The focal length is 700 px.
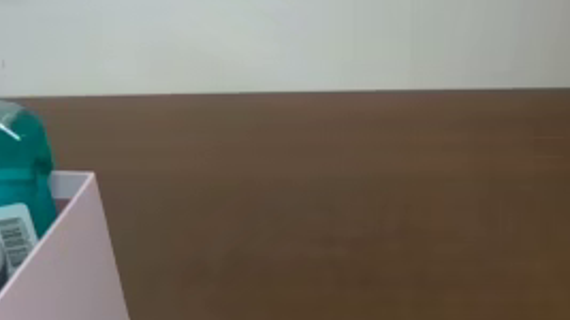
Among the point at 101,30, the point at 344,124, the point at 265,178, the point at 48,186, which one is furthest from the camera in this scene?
the point at 101,30

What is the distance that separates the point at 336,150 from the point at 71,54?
0.902 feet

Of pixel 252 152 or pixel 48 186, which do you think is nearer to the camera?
pixel 48 186

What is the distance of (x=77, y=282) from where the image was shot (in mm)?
310

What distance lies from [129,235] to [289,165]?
13.1cm

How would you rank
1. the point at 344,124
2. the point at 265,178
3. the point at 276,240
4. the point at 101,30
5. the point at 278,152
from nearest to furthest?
the point at 276,240, the point at 265,178, the point at 278,152, the point at 344,124, the point at 101,30

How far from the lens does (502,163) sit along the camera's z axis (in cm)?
49.6

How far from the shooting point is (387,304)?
370mm

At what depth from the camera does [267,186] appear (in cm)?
48.6

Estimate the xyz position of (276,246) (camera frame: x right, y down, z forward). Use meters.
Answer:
(-0.005, 0.053, 0.422)

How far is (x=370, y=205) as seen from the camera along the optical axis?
45.5cm

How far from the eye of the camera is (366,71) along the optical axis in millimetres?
620

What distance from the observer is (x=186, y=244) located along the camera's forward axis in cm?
43.1

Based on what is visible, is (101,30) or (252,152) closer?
(252,152)

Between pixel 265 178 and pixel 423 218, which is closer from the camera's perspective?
pixel 423 218

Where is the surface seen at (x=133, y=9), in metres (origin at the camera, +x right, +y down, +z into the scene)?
(-0.133, -0.132, 0.613)

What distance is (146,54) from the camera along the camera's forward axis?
0.634 metres

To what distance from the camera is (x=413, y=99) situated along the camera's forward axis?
1.971ft

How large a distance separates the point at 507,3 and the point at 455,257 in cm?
27.1

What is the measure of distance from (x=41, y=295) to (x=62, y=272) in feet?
0.064

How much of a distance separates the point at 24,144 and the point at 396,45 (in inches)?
15.36

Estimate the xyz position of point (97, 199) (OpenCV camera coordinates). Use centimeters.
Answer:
(-8.9, 1.9, 33.1)

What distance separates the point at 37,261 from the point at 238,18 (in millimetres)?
375
